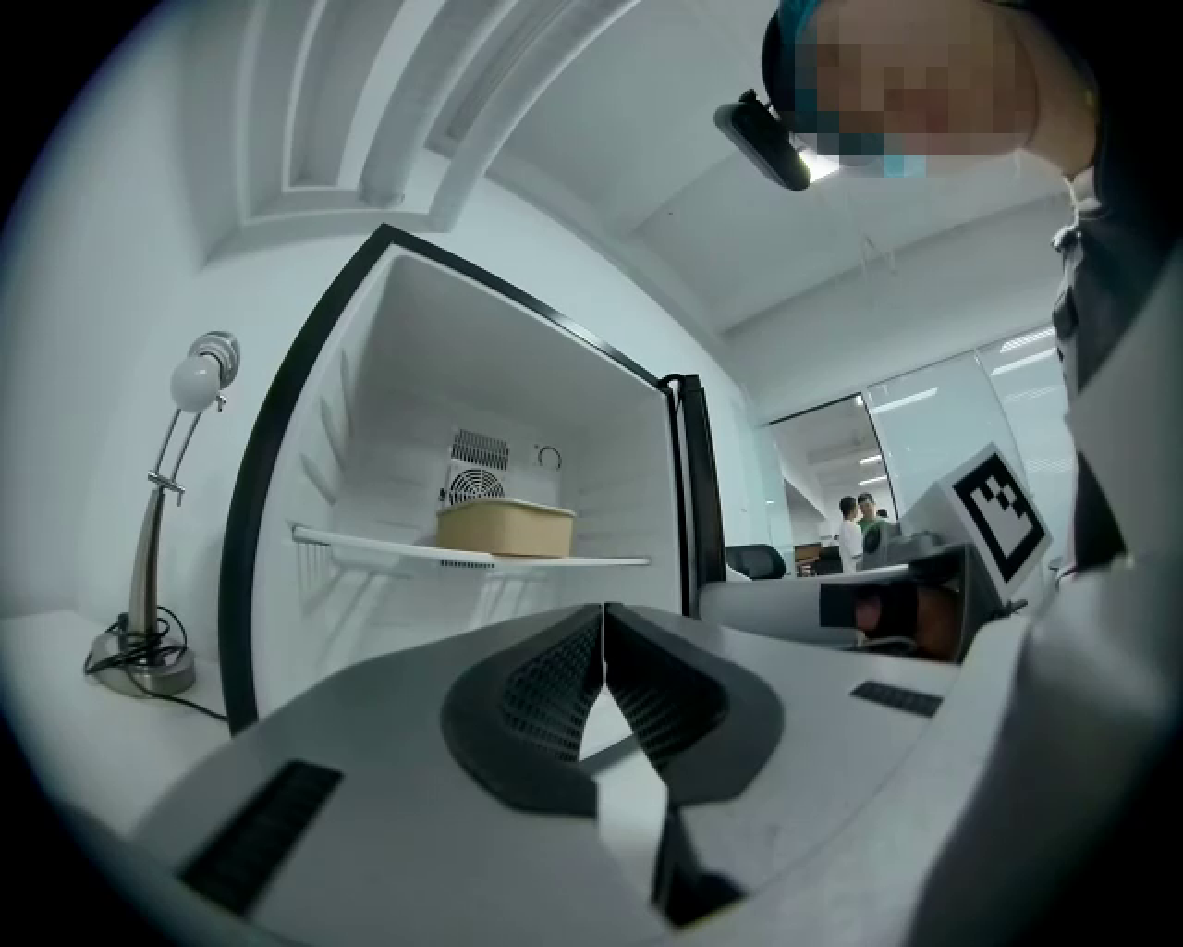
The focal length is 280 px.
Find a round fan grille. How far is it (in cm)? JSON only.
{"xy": [470, 485], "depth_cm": 38.3}
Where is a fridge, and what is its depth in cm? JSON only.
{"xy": [429, 385], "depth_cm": 34.7}
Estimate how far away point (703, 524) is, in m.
0.33
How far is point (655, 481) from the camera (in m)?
0.38
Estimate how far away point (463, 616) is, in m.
0.33
